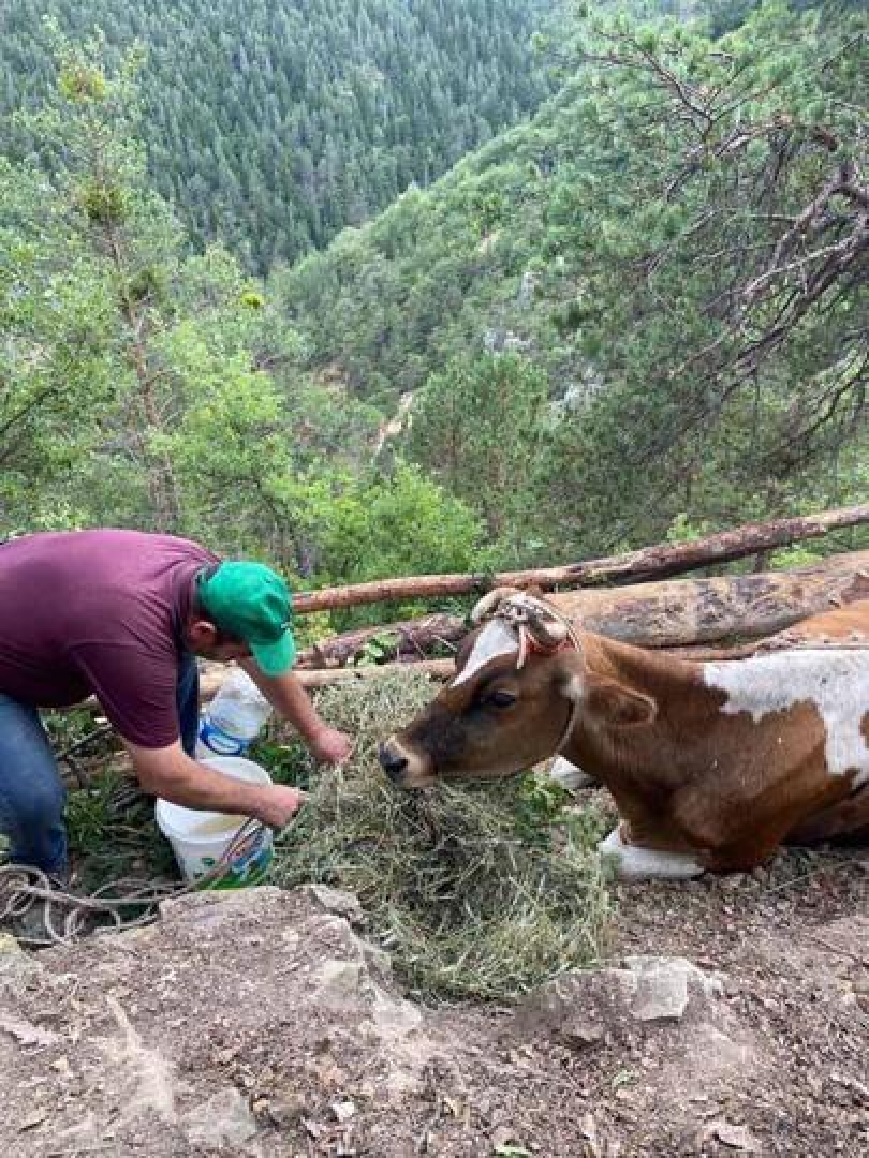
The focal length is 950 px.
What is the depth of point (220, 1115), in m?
2.21
